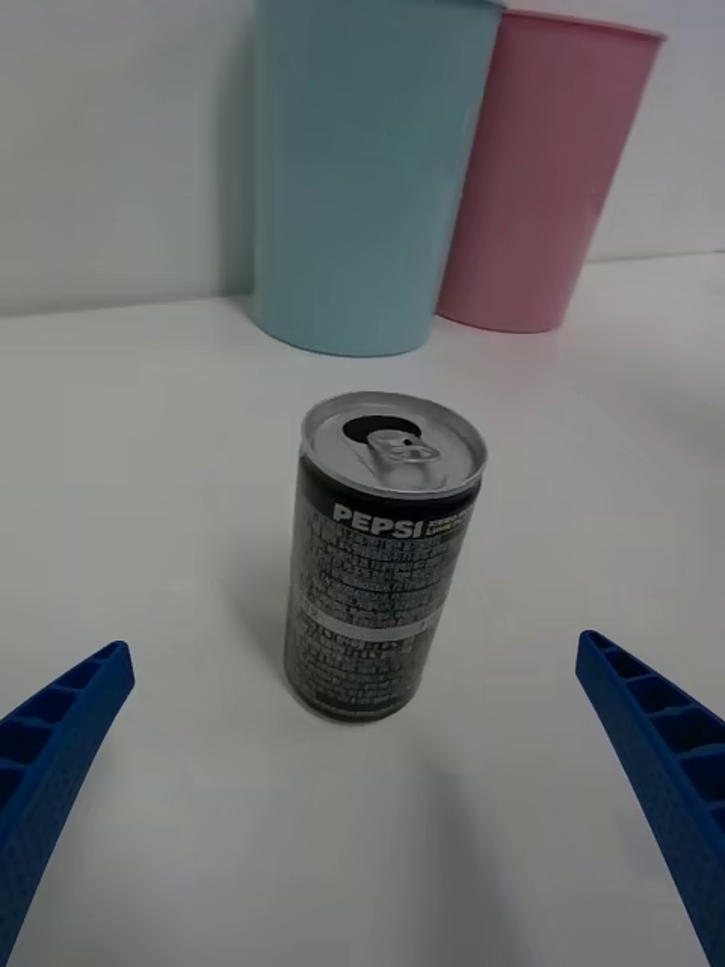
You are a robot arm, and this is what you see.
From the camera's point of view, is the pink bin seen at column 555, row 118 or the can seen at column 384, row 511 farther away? The pink bin.
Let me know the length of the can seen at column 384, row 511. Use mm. 109 millimetres.
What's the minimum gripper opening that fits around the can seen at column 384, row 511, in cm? 4.8 centimetres.
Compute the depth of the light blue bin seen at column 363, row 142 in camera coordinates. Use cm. 36.1 centimetres.
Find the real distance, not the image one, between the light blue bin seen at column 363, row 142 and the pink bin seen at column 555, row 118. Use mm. 166 millimetres.
